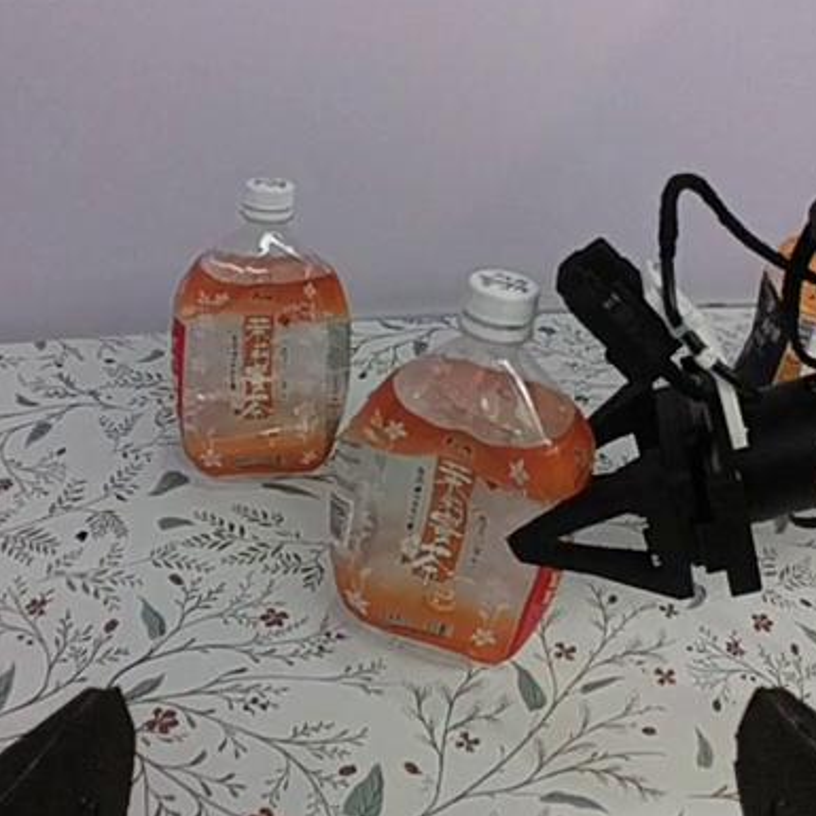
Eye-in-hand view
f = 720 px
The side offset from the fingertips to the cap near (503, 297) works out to 0.027 m to the right.
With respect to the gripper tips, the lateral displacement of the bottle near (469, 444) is 0.015 m to the right.
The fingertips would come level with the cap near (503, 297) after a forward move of 0.208 m.
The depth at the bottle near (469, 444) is 0.300 m.
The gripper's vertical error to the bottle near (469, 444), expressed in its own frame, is 0.069 m down.
